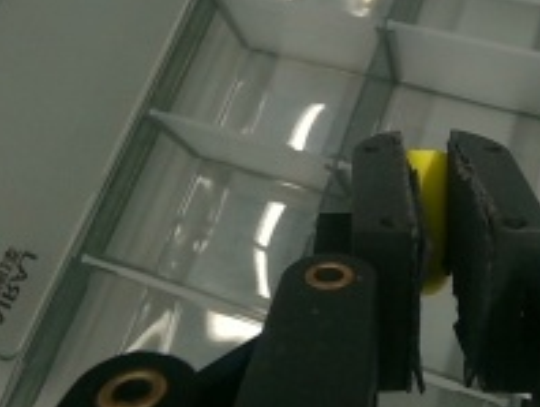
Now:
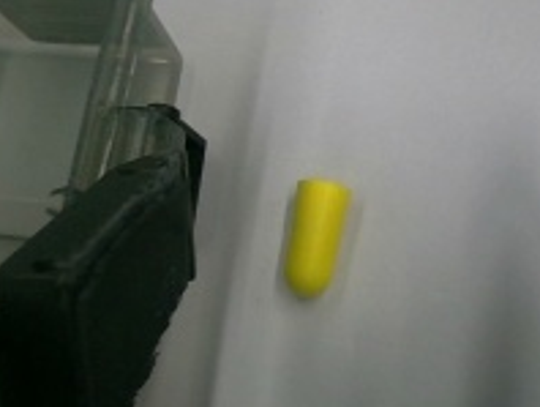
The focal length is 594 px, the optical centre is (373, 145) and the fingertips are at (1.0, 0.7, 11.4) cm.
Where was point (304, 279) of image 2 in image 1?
out of view
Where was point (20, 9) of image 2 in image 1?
out of view
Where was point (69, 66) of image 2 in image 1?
[505, 5]
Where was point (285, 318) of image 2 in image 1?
out of view
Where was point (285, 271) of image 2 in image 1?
out of view
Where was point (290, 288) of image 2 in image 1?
out of view
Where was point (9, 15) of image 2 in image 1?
out of view
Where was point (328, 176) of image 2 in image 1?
out of view
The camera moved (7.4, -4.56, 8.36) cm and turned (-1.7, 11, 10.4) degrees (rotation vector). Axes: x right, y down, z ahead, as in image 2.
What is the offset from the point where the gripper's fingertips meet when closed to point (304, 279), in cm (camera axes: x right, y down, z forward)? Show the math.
In image 1: out of view, so can't triangulate
Depth ≈ 12.7 cm
Right of the camera = (x − centre x) × depth ÷ focal length = (304 − 373) × 12.7 ÷ 594 = -1.5 cm
Down from the camera = (y − centre y) × depth ÷ focal length = (279 − 145) × 12.7 ÷ 594 = 2.9 cm
From the fingertips = (right, down, depth) − fingertips = (-1.5, 2.9, 12.7) − (1.0, 0.7, 11.4) = (-2.5, 2.2, 1.3) cm
Is that point where the fingertips would close? no
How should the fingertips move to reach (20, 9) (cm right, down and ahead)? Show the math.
In image 1: out of view, so can't triangulate
Depth ≈ 13.3 cm
Right of the camera = (x − centre x) × depth ÷ focal length = (20 − 373) × 13.3 ÷ 594 = -7.9 cm
Down from the camera = (y − centre y) × depth ÷ focal length = (9 − 145) × 13.3 ÷ 594 = -3.0 cm
From the fingertips = (right, down, depth) − fingertips = (-7.9, -3.0, 13.3) − (1.0, 0.7, 11.4) = (-8.9, -3.7, 1.9) cm
Is that point where the fingertips would close? no
